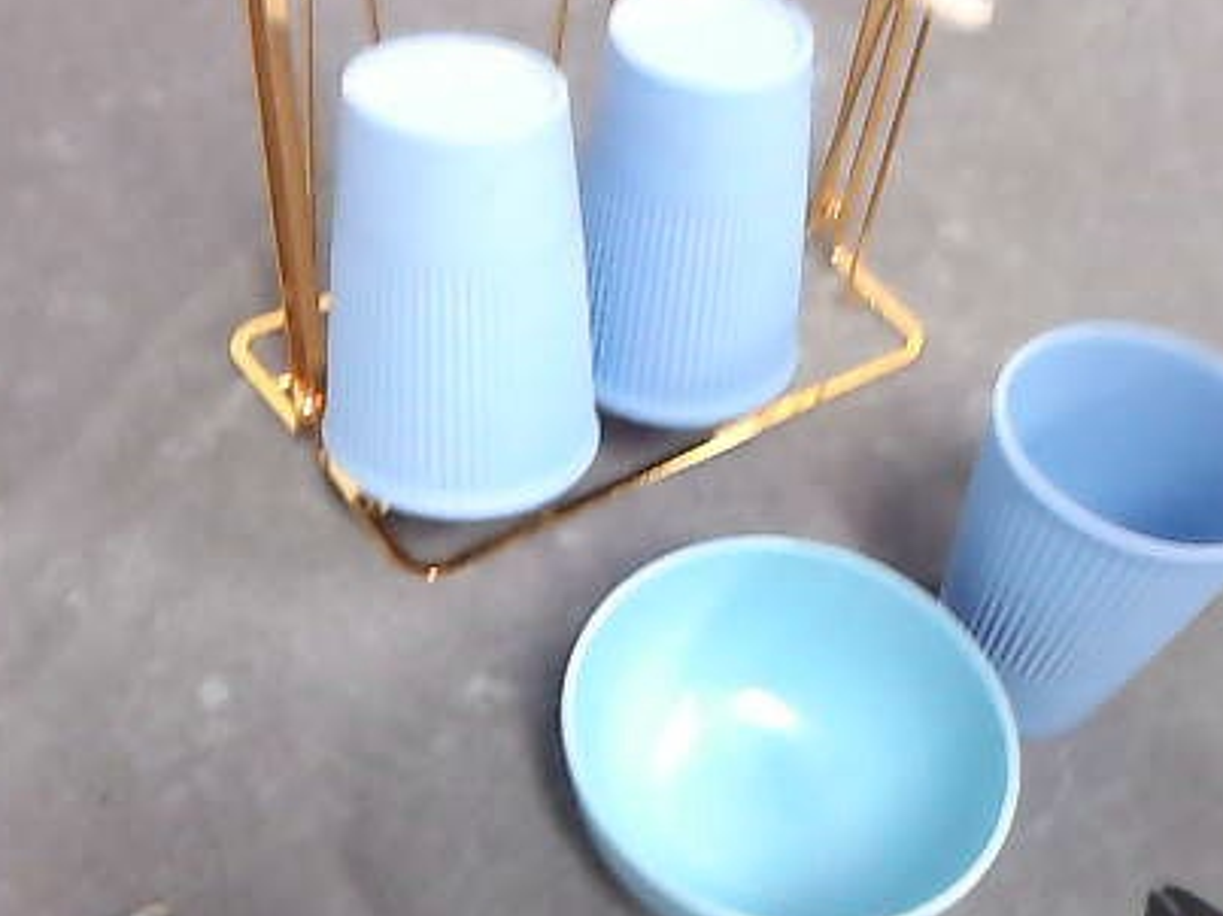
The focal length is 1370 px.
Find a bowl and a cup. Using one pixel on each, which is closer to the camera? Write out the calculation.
Bowl: pixel (784, 729), depth ≈ 40.7 cm
Cup: pixel (462, 417), depth ≈ 36.7 cm
Depths: 36.7 < 40.7
Closer to the camera: cup
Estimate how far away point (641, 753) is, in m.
0.39
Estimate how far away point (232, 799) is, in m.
0.38
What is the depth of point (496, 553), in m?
0.45
